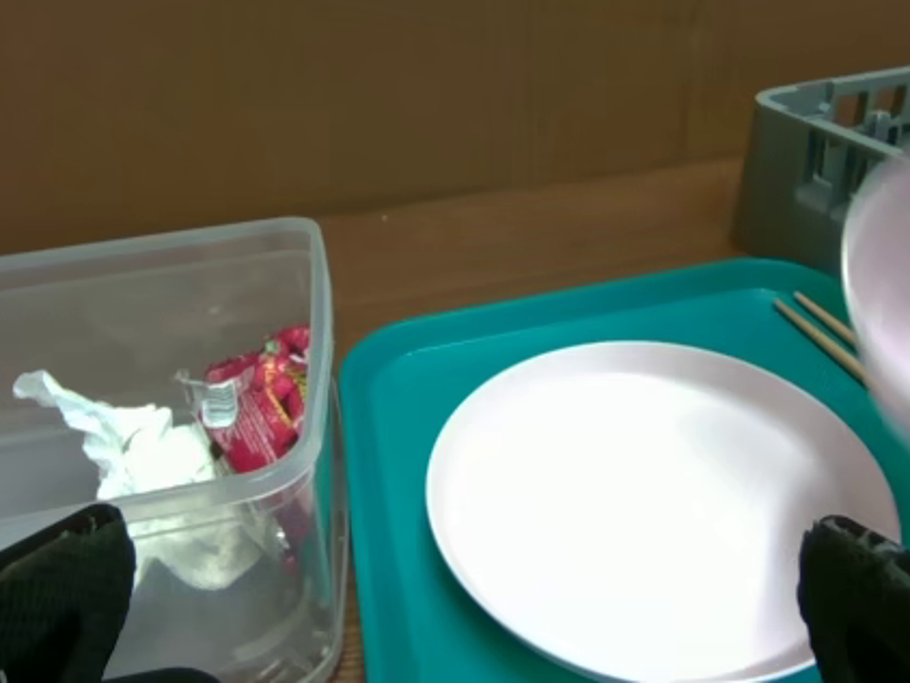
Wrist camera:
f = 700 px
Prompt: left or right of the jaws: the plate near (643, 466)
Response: right

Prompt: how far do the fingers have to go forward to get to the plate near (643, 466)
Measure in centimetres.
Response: 17.8 centimetres

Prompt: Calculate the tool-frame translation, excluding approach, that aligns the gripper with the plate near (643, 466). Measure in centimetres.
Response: right by 7.8 centimetres; down by 13.4 centimetres

